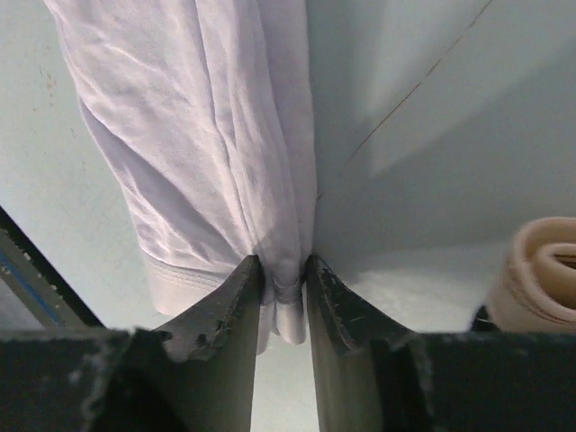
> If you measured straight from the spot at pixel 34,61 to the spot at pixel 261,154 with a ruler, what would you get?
14.4 centimetres.
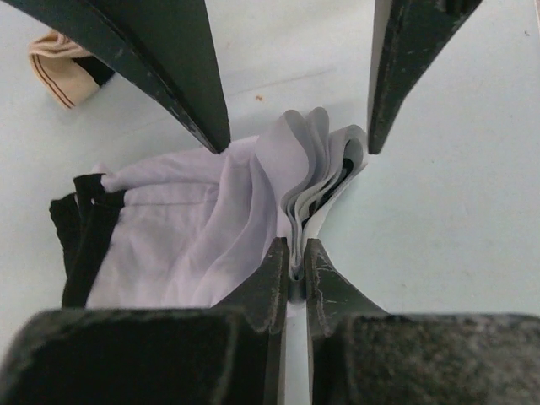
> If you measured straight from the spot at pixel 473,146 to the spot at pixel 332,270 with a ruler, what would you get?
8.7 centimetres.
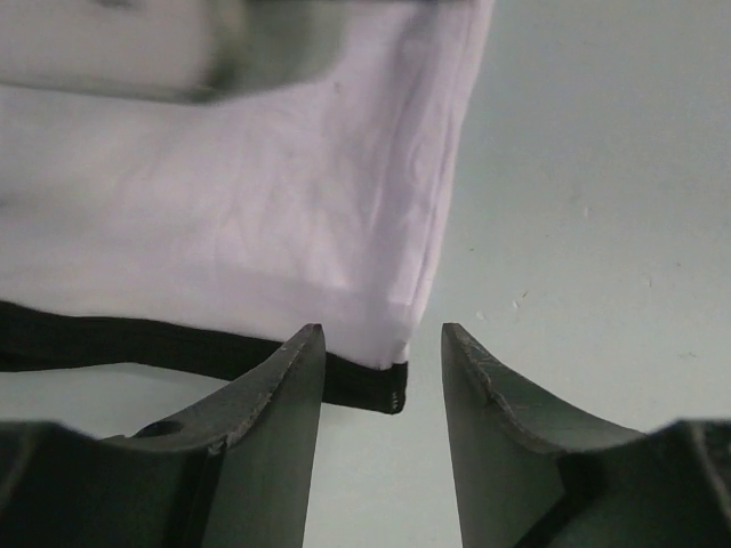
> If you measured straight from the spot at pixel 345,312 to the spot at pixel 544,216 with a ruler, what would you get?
8.3 centimetres.
